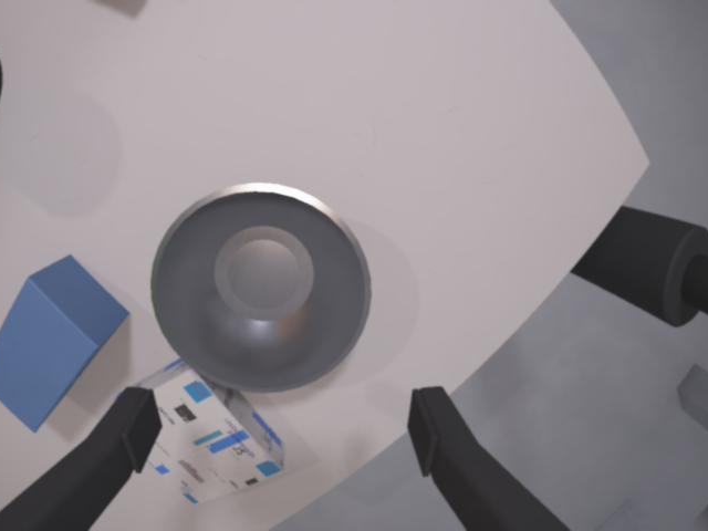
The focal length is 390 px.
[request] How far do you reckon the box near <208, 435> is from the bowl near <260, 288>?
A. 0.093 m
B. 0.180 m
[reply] A
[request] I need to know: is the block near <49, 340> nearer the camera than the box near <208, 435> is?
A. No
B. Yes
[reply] B
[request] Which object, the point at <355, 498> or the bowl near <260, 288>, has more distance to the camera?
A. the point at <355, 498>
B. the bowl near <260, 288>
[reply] A
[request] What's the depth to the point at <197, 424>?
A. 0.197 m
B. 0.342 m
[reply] A
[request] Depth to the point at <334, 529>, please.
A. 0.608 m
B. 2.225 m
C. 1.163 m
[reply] C
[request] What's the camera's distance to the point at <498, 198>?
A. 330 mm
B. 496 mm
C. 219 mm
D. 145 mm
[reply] C
